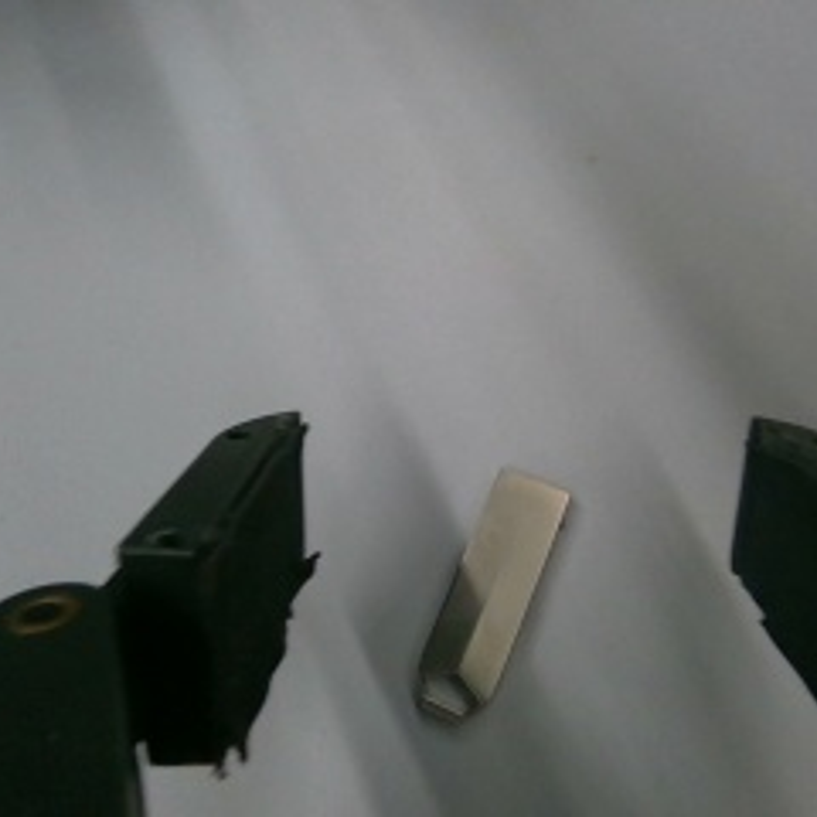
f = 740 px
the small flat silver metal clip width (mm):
11
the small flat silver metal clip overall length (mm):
39
